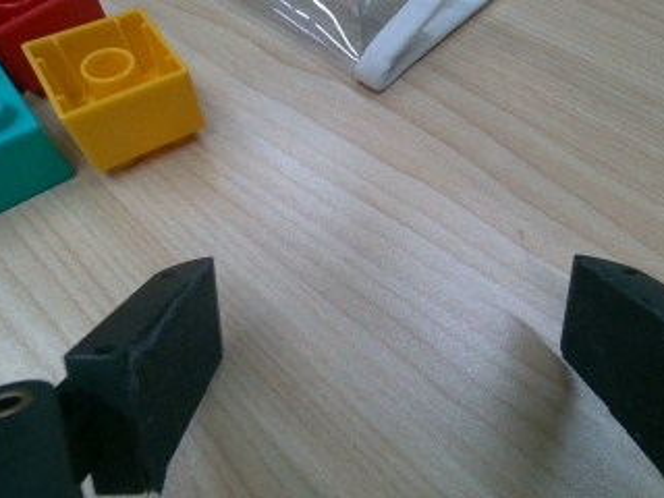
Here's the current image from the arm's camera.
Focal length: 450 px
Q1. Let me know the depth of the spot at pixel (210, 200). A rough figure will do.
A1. around 12 centimeters

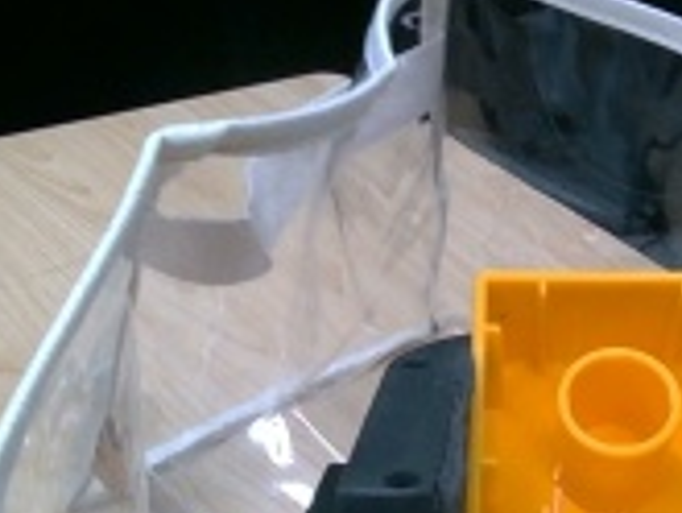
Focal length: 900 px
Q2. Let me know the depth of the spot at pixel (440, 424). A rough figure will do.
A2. around 8 centimeters

